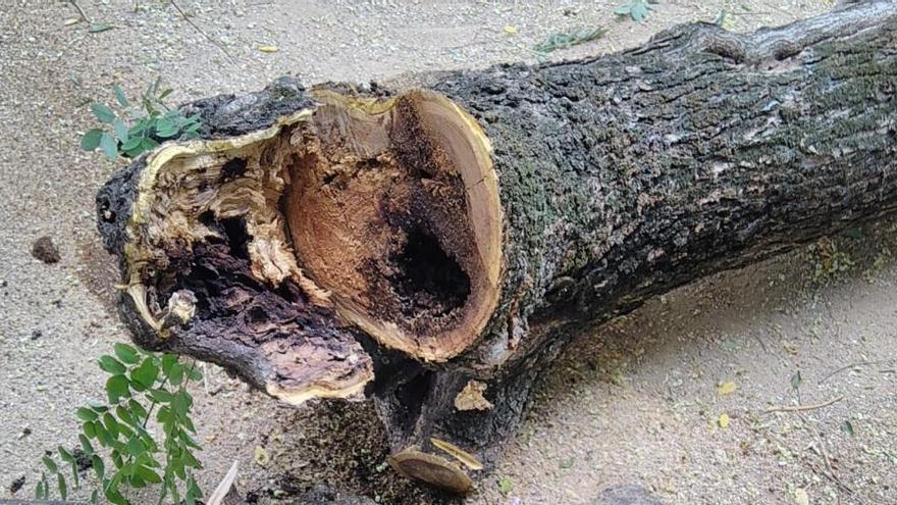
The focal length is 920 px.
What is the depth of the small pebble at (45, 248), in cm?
215.2
